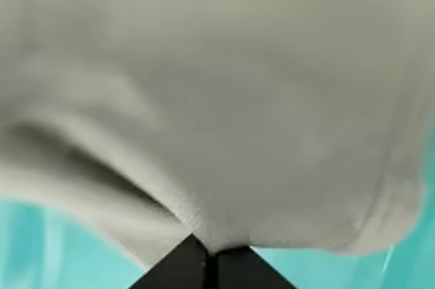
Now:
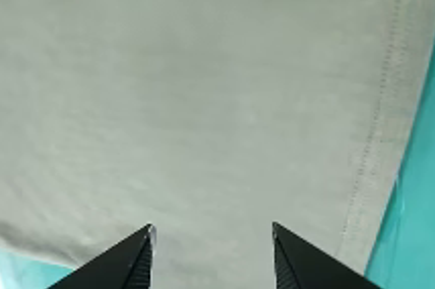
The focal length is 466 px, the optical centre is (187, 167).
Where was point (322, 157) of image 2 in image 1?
[408, 149]
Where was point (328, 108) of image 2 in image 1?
[419, 101]
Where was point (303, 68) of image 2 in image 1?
[399, 62]
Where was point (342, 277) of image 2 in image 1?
on the gripper
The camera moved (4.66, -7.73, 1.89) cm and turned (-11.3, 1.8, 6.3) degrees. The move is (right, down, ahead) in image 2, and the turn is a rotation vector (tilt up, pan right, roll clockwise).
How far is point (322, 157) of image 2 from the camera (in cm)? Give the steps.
Match in image 1: (408, 149)
Lens distortion: small
With the camera's turn undone = (408, 149) rotated by (11.3, -1.8, -6.3) degrees = (389, 32)
Disparity in y = 32 - 157 = -125 px
Pixels from centre = 32 - 167 = -135 px
Depth = (focal length * move down - pixels from centre * move ahead) / disparity = (466 * (-7.73) - (-135) * 1.89) / (-125) = (-3602.18 - (-255.15)) / (-125) = -3347.03 / (-125) = 26.8 cm
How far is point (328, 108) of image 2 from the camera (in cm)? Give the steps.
Match in image 1: (419, 101)
Lens distortion: small
With the camera's turn undone = (419, 101) rotated by (11.3, -1.8, -6.3) degrees = (399, -21)
Disparity in y = -21 - 108 = -129 px
Pixels from centre = -21 - 167 = -188 px
Depth = (focal length * move down - pixels from centre * move ahead) / disparity = (466 * (-7.73) - (-188) * 1.89) / (-129) = (-3602.18 - (-355.32)) / (-129) = -3246.86 / (-129) = 25.2 cm
